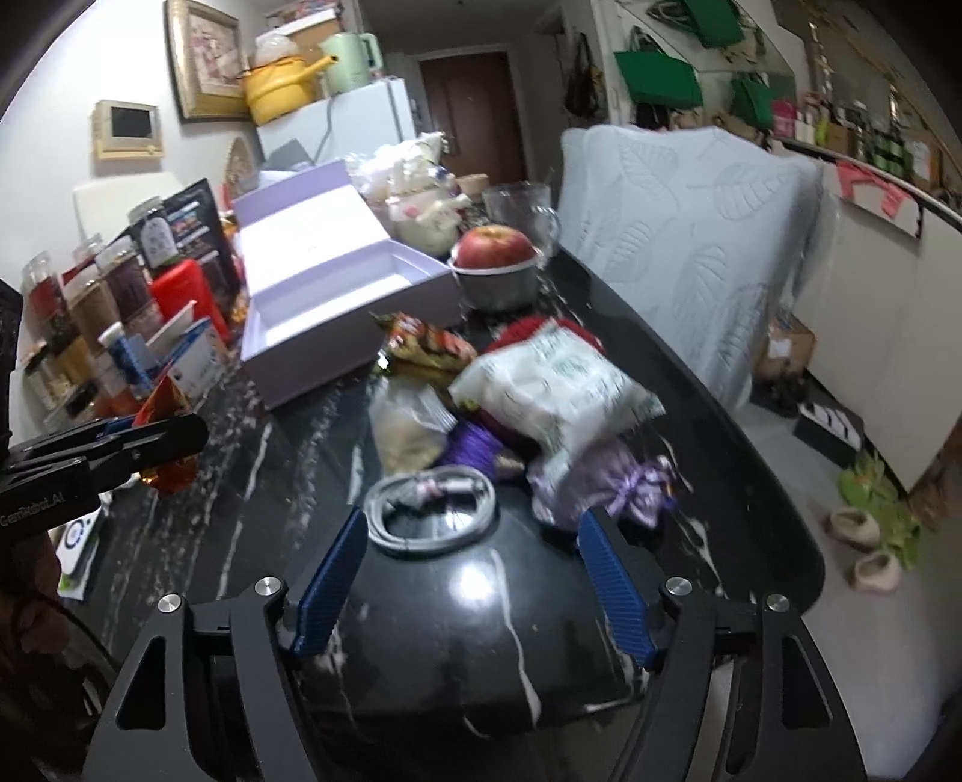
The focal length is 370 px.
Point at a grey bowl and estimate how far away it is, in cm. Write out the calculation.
Position in the image: (505, 289)
Edges: (456, 279), (539, 281)
Size in pixels = √((539 - 456)² + (281 - 279)²) = 83 px
Actual size ≈ 8.2 cm
Distance from the camera = focal length × actual size / size in pixels = 370 × 8.2 / 83 = 36.6 cm
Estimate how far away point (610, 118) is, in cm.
144.9
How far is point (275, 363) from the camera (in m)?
0.299
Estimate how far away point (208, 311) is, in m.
0.422
